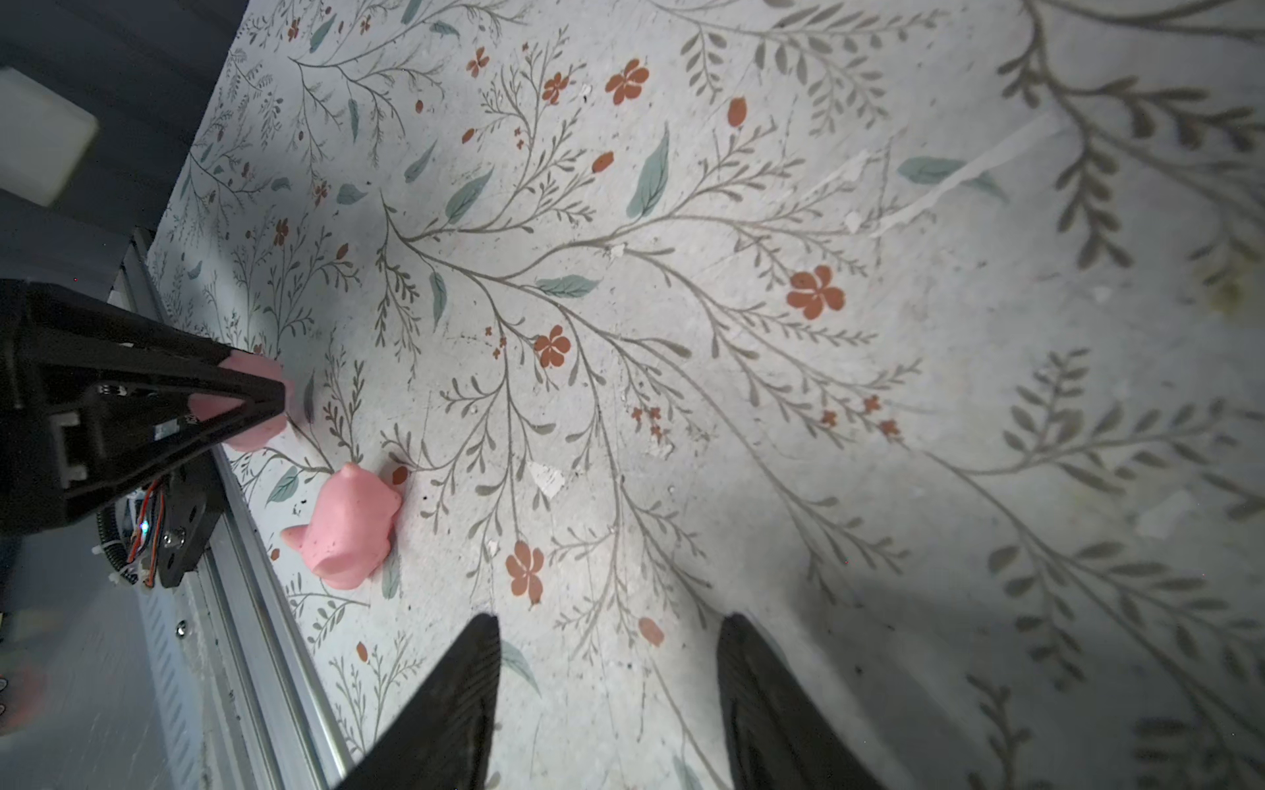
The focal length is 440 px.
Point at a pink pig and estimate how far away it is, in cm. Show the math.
Position in the image: (344, 544)
Edges: (317, 498), (385, 558)
Size in the image = sqrt((385 - 317)^2 + (558 - 498)^2) = 91 px
Actual size: about 3.5 cm
Distance = focal length * actual size / size in the image = 440 * 3.5 / 91 = 16.9 cm
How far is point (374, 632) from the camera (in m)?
0.187
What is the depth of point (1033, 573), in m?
0.091
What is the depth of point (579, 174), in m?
0.169
